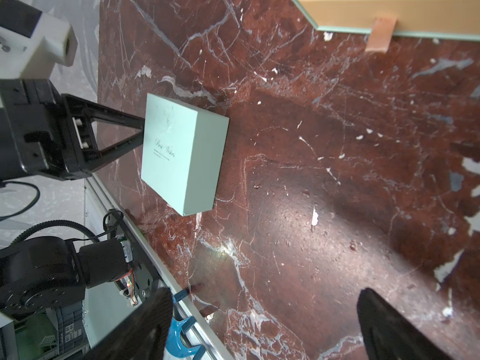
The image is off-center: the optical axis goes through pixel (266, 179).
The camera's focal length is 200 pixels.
- how far is the marble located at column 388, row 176 from the camera along each axis (x right, y down, z forward)? give three numbers in mm.
= (73, -2, 117)
